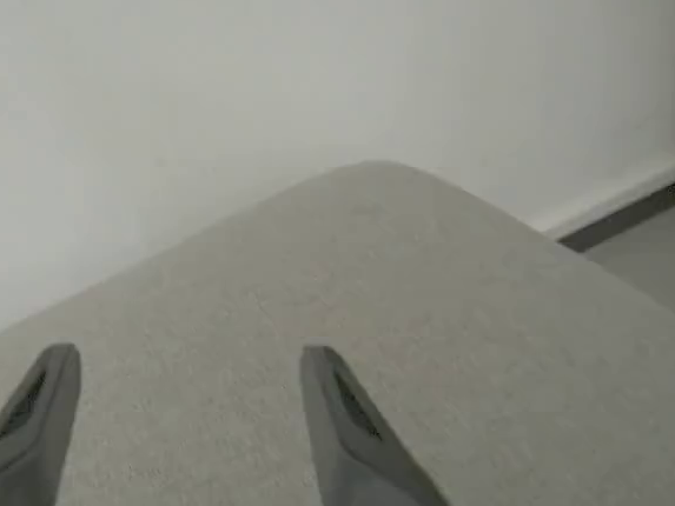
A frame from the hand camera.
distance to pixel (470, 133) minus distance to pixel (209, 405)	44 centimetres
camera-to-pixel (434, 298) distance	35 centimetres
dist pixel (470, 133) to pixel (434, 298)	44 centimetres
